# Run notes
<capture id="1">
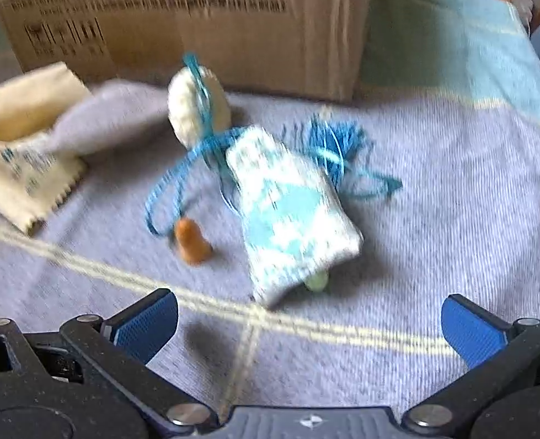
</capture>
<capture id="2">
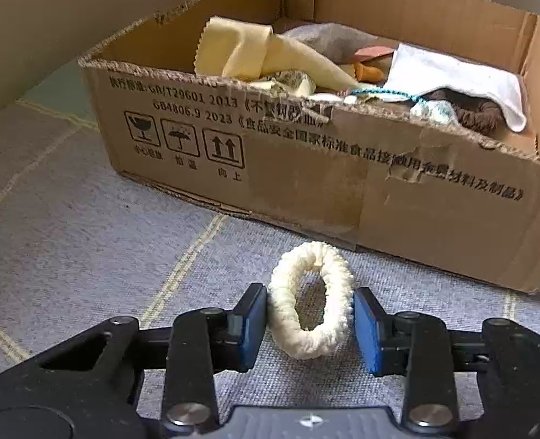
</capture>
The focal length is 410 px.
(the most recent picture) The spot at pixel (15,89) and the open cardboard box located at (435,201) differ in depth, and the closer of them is the open cardboard box located at (435,201).
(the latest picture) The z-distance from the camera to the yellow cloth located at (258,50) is 22cm.
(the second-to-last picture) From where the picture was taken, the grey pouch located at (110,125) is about 19cm away.
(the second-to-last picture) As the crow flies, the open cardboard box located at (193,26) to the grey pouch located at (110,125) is 7cm.
